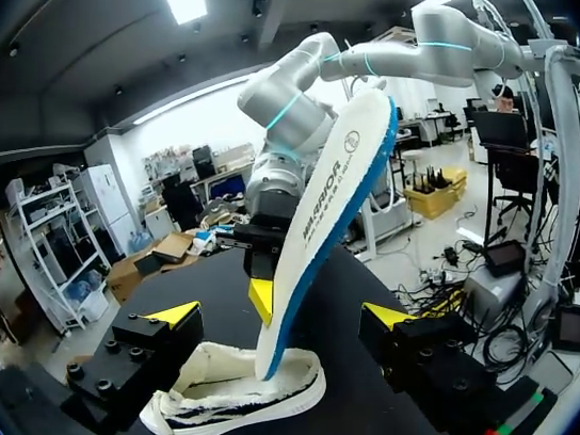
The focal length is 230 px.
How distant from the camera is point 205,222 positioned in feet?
5.001

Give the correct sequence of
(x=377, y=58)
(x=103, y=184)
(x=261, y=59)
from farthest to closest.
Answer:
1. (x=261, y=59)
2. (x=103, y=184)
3. (x=377, y=58)

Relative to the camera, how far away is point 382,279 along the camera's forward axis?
1.401m

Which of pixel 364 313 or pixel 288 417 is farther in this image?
pixel 288 417

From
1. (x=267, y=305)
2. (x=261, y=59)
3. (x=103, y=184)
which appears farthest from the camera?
(x=261, y=59)

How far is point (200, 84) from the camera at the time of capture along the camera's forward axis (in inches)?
141.90

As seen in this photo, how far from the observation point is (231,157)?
4.372m

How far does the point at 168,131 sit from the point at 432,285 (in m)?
5.094

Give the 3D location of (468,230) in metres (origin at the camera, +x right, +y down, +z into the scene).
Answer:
(1.558, 0.096, 1.509)

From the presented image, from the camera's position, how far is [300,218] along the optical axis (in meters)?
0.154

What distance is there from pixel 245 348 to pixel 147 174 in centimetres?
516.3

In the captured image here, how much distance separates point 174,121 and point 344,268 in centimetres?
495.5

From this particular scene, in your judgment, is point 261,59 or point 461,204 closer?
point 461,204

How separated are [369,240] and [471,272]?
80.5cm

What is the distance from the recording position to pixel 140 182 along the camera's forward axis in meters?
4.245

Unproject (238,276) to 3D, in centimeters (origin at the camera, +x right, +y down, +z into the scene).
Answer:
(-12.5, 14.3, 52.3)

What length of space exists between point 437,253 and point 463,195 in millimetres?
1241

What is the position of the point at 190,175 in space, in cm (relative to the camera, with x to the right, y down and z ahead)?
(-208.6, -90.4, 436.8)

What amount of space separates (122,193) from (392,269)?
15.510 ft

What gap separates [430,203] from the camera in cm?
183.8

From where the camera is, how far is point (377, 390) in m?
0.186

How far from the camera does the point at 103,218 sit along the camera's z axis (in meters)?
2.904

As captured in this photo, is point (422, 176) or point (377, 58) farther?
point (422, 176)
